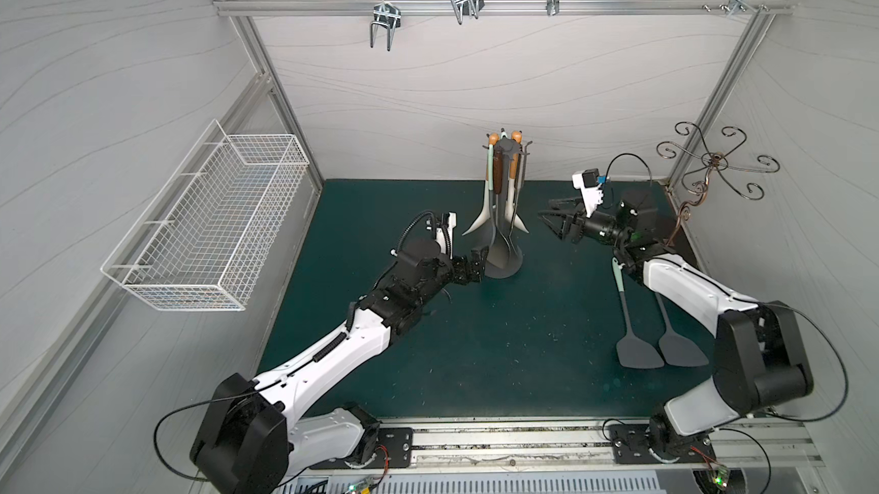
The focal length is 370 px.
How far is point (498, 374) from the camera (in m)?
0.846
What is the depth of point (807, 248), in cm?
75.9
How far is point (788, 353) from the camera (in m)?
0.460
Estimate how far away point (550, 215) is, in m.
0.767
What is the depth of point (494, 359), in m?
0.860
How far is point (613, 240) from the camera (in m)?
0.735
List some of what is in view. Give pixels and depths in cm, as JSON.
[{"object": "grey spatula mint handle", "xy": [633, 353], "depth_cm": 85.2}, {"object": "copper mug tree stand", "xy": [702, 172], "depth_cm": 86.2}, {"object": "steel turner wood handle", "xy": [502, 147], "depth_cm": 73.7}]
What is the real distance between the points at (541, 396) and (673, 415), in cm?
27.3
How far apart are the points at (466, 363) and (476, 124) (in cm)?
65.7
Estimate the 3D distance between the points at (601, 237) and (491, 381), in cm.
40.4
